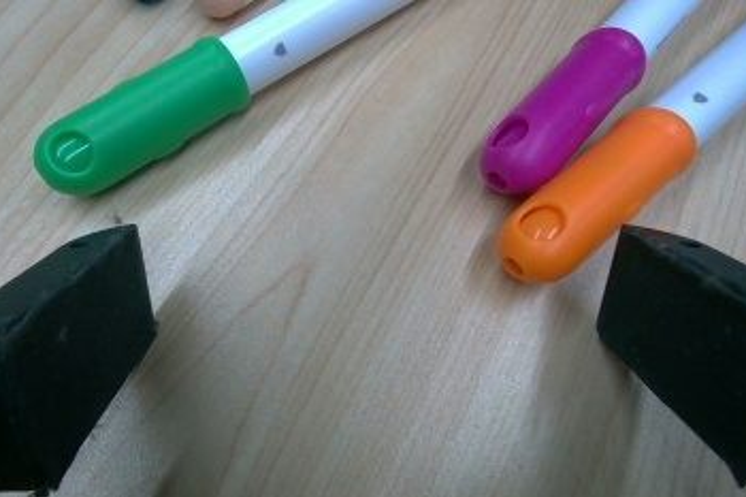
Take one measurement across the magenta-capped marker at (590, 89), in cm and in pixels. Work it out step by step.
Real size: about 1.5 cm
Endpoints: (561, 62), (611, 109)
Apparent size = sqrt((611 - 561)^2 + (109 - 62)^2) = 69 px
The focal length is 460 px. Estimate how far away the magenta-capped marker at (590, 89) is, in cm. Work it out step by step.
Distance = focal length * real size / apparent size = 460 * 1.5 / 69 = 10.0 cm
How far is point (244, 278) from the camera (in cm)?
9.9
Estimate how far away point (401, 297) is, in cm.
9.8
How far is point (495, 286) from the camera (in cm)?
9.9
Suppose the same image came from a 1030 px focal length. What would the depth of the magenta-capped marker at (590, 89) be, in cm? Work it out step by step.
Distance = focal length * real size / apparent size = 1030 * 1.5 / 69 = 22.4 cm
